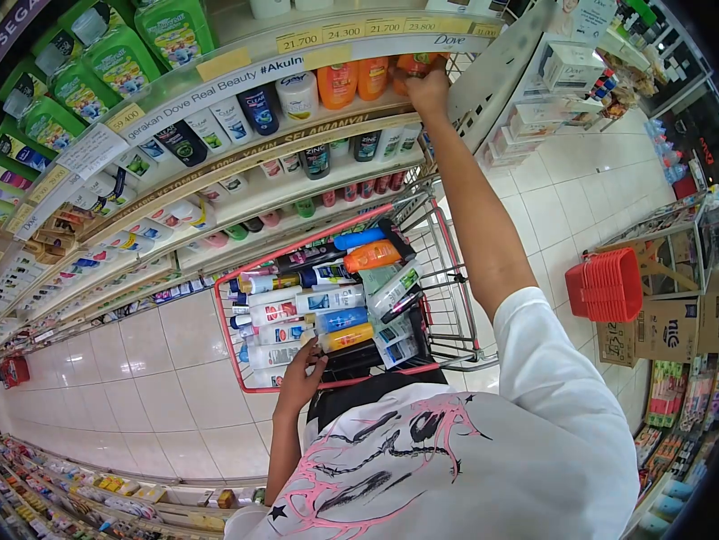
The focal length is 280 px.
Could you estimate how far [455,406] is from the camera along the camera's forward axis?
0.28 m

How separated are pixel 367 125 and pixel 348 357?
1.727 feet

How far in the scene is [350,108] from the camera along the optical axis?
0.45 m

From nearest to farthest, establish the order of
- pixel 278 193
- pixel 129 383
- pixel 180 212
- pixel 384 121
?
pixel 384 121 → pixel 180 212 → pixel 278 193 → pixel 129 383

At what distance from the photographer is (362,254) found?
27.64 inches

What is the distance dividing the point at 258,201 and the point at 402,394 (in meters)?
0.60

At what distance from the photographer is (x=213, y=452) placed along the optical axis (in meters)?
1.36

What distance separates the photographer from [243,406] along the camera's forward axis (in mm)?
1369

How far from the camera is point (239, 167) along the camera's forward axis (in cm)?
45.0

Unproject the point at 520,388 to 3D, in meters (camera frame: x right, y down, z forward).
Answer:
(0.145, 0.105, 0.199)

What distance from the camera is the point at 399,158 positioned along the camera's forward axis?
715mm

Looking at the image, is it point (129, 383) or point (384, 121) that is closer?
point (384, 121)

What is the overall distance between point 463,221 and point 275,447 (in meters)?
0.47

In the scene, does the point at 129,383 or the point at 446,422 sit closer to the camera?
the point at 446,422

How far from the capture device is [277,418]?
43.1 centimetres

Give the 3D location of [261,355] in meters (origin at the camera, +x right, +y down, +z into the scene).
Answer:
(-0.226, 0.202, 0.599)

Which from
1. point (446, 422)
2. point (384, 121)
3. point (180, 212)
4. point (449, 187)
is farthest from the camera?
point (180, 212)

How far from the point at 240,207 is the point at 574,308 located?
2.19 metres

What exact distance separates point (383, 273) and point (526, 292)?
458mm

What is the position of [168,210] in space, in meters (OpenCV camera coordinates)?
(-0.443, -0.139, 0.521)

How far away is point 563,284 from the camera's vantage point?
1621mm

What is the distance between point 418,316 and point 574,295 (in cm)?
176.7
